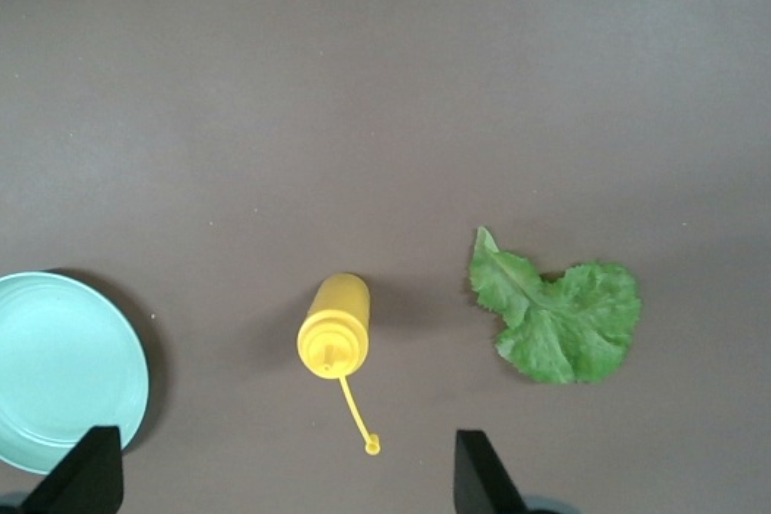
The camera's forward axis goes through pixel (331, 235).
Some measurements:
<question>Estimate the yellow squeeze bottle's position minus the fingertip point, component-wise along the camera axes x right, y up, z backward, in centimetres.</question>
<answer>(1.4, -0.1, -20.4)</answer>
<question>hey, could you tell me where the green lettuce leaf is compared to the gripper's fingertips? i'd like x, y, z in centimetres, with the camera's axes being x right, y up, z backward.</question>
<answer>(21.9, -1.8, -32.9)</answer>
